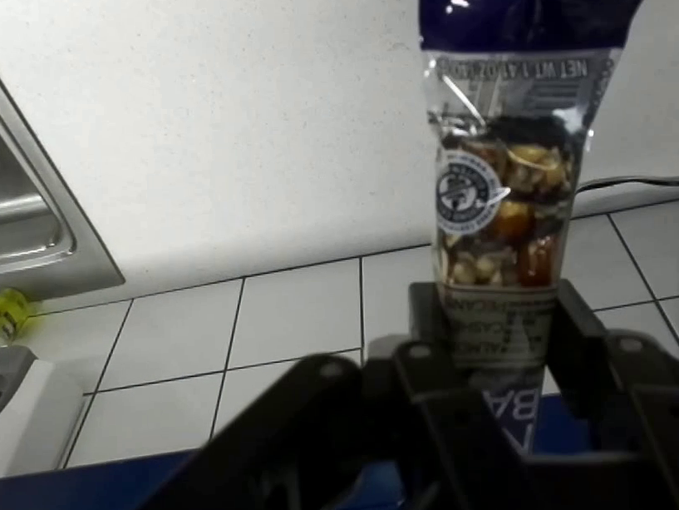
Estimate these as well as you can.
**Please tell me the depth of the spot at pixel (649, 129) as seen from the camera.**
~85.3 centimeters

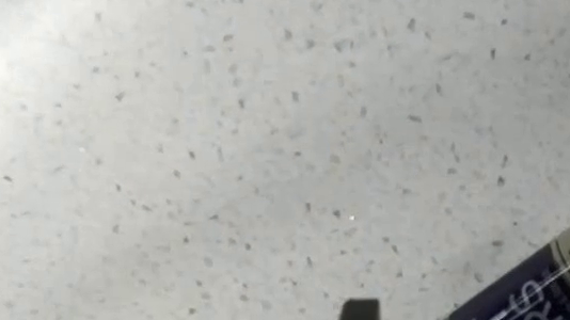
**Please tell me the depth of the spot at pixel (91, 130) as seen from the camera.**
~25.7 centimeters

